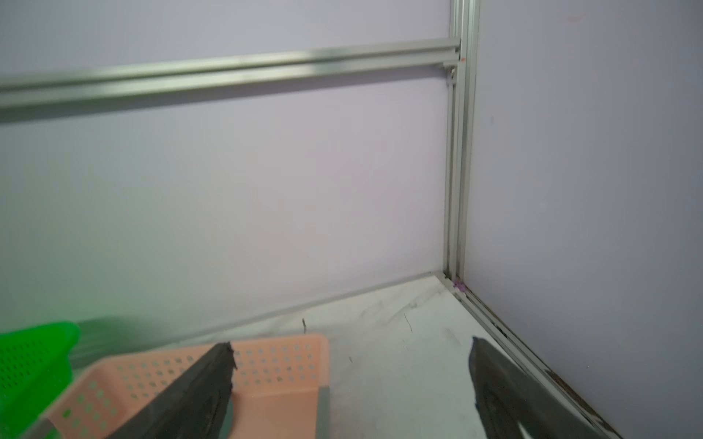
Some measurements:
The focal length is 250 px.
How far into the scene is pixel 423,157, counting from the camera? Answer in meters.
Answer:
Depth: 0.459m.
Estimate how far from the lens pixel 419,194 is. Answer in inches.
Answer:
Looks like 18.9in.
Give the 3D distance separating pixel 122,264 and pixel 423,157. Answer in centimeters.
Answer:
Roughly 53.4cm in a straight line.
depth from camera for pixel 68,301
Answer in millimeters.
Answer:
It's about 391mm away.
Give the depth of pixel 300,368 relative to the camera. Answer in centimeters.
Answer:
About 31.1cm.
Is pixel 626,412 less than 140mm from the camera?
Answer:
no
